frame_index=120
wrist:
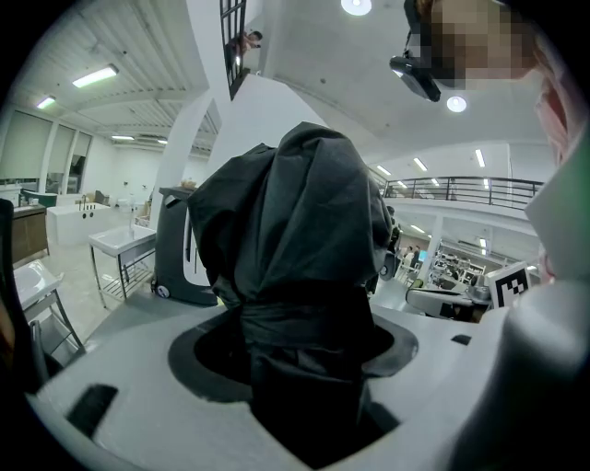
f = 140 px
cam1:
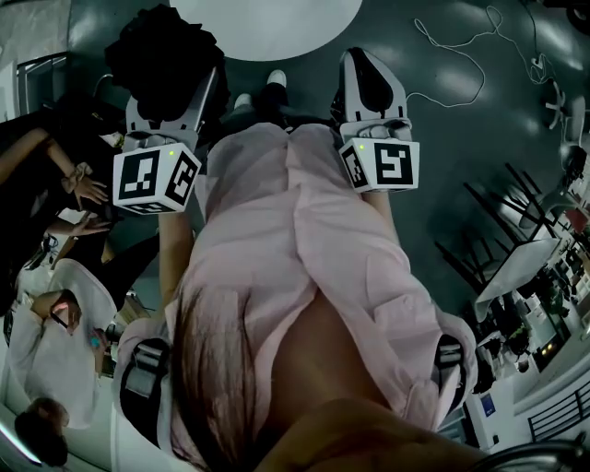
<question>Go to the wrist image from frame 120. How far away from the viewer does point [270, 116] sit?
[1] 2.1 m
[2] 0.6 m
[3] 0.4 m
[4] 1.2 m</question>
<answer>[1]</answer>
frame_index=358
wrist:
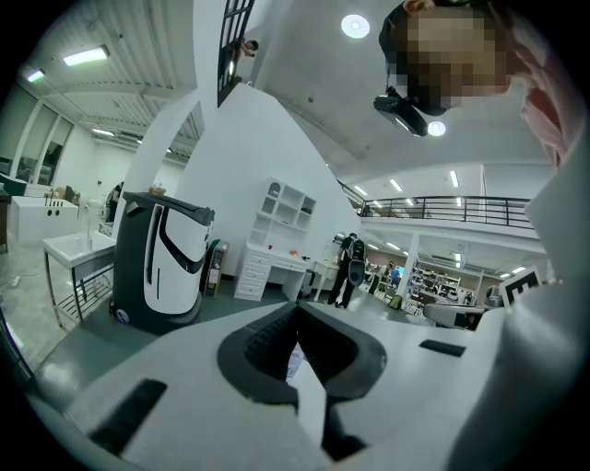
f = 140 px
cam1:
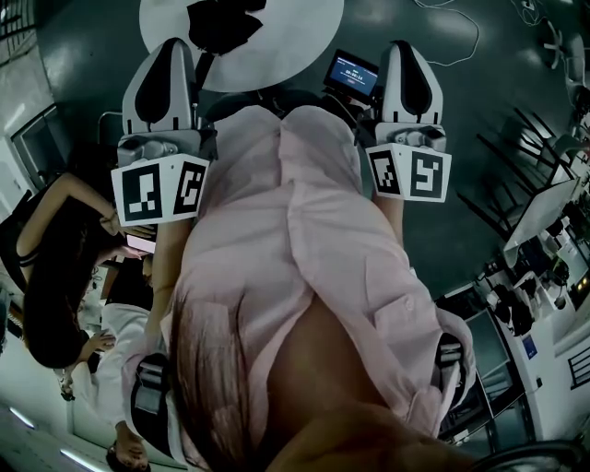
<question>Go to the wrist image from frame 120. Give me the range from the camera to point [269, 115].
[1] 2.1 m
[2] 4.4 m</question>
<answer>[1]</answer>
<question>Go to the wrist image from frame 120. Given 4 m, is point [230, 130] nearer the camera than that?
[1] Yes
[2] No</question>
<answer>[1]</answer>
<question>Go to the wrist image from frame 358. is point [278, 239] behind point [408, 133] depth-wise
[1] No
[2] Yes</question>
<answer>[1]</answer>
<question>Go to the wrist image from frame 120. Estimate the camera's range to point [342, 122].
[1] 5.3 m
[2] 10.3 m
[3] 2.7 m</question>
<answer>[1]</answer>
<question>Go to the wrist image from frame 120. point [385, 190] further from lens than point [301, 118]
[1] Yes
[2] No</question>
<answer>[1]</answer>
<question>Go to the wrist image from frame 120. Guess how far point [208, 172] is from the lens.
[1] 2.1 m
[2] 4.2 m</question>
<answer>[1]</answer>
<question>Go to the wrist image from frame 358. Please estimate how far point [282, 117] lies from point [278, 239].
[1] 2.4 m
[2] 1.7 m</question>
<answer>[1]</answer>
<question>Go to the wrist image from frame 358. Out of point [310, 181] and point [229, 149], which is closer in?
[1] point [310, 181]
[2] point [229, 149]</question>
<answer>[2]</answer>
